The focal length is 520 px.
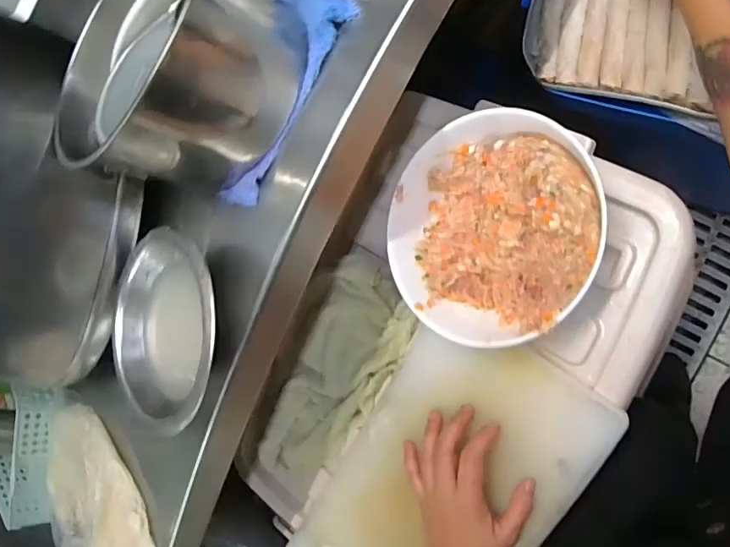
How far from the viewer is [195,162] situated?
15.82 inches

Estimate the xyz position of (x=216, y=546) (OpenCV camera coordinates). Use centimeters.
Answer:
(-39.1, 67.0, 112.6)

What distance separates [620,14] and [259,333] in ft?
1.598

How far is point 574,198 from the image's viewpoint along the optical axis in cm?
36.3

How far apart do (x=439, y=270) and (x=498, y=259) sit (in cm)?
5.8

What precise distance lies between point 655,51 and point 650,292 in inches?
10.22

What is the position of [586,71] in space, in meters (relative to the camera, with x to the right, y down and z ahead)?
(0.231, -0.214, 0.489)

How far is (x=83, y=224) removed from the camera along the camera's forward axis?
1.541 feet

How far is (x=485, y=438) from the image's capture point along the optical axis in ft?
1.389

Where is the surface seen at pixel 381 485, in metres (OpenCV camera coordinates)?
(0.010, 0.217, 0.504)

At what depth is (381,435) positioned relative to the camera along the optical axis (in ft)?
1.689

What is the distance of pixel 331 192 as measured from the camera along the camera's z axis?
1.176 feet

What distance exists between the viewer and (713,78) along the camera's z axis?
31.1cm

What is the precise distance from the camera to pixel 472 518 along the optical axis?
400 mm

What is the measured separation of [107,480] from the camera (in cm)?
46.3
